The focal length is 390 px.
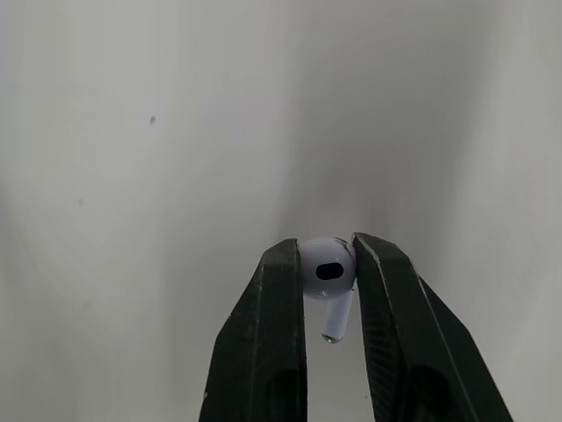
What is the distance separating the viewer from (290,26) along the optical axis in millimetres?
91

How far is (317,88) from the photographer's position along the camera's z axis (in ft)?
0.315

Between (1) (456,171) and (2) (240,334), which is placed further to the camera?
(1) (456,171)

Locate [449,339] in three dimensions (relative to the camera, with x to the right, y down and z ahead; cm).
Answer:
(2.8, 2.1, 6.4)

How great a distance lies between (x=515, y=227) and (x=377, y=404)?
0.233 feet

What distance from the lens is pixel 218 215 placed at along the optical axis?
0.107m

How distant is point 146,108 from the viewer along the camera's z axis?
0.319 ft

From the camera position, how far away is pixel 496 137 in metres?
0.102

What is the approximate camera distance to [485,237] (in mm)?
111

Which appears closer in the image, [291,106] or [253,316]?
[253,316]

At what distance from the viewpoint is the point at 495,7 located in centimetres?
9.0

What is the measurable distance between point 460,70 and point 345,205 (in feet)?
0.147

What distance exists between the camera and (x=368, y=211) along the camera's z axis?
0.356 feet

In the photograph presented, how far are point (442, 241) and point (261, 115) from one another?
0.207 feet

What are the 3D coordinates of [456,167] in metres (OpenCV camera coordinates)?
(0.048, -0.012, 0.104)

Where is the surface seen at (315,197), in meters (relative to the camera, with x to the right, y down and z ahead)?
(0.009, -0.004, 0.106)

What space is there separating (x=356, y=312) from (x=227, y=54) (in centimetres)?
7.6

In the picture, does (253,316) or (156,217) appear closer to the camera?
(253,316)

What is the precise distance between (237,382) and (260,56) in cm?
7.2

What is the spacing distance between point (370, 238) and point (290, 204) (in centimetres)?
2.5

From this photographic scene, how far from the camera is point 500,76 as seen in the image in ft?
0.315
